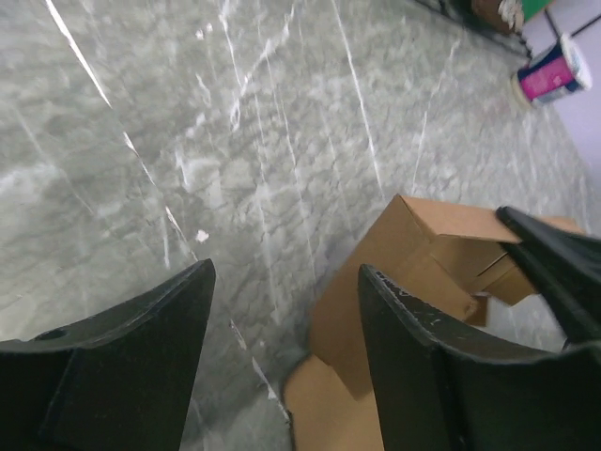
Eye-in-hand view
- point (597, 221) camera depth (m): 0.51
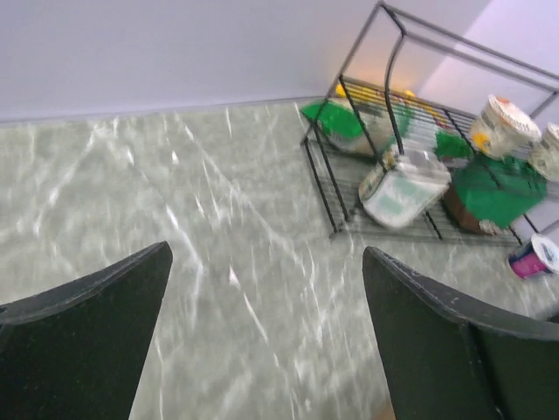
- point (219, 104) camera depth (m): 0.59
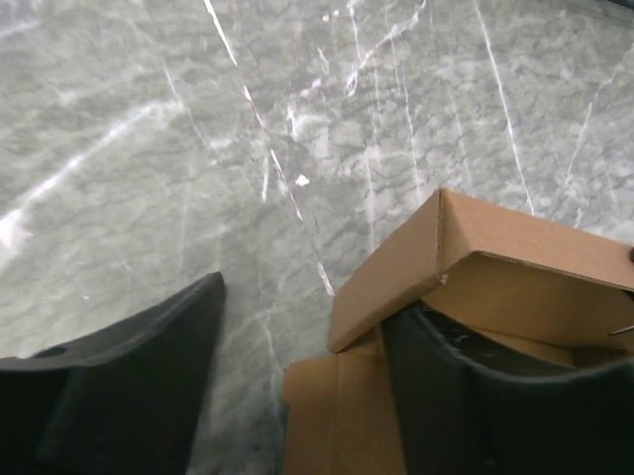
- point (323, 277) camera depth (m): 0.17
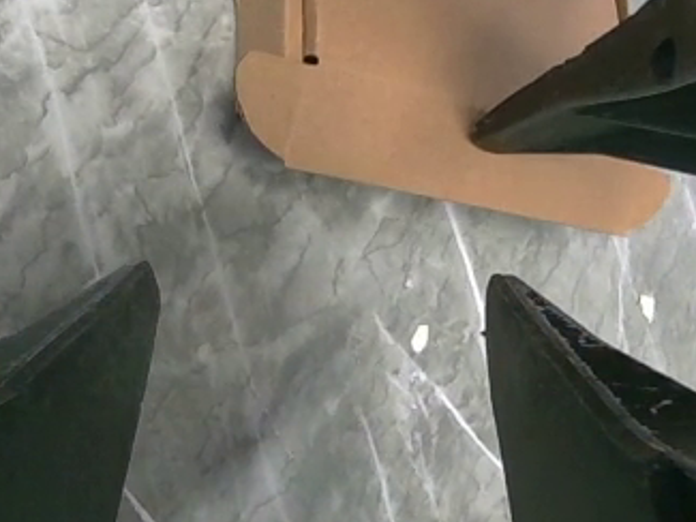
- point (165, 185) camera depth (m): 0.19
